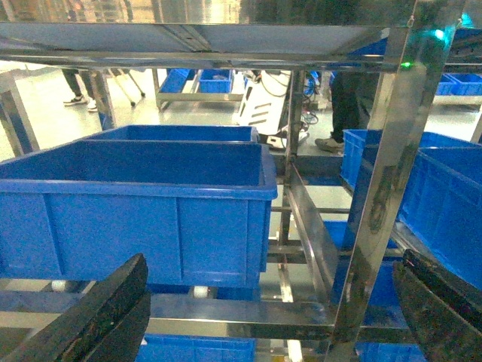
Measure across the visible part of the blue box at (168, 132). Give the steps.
Real size ≈ 46.1 cm
Edge pixels: (104, 131), (258, 134)
Size in the image = √((258 − 104)² + (134 − 131)²) = 154 px
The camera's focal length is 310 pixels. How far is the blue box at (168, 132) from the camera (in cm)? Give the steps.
Depth = focal length × real size / size in the image = 310 × 46.1 / 154 = 92.8 cm
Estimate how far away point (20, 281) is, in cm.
48.9
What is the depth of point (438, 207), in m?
0.558
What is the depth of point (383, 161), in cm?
29.6
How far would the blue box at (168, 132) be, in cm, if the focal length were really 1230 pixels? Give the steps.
Depth = focal length × real size / size in the image = 1230 × 46.1 / 154 = 368.2 cm
